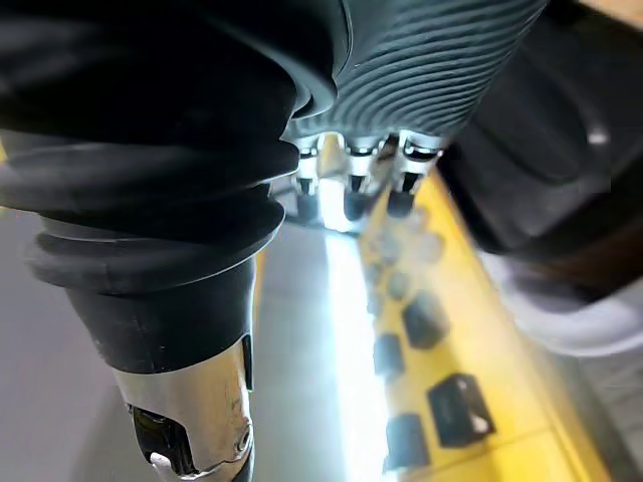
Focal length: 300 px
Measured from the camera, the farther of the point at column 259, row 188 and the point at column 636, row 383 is the point at column 636, row 383.
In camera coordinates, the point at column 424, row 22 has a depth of 60 mm.
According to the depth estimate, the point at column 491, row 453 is 523 mm from the camera.
